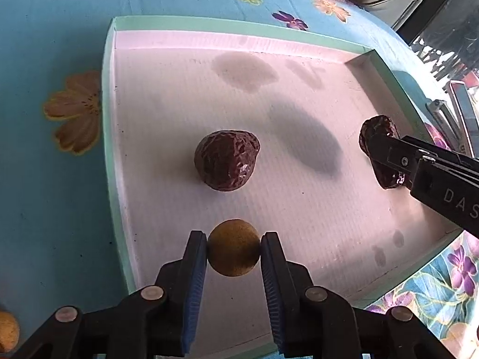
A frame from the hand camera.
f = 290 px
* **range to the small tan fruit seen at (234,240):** 11.7 centimetres
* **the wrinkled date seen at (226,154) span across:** 3.3 centimetres
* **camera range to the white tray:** 24.6 centimetres
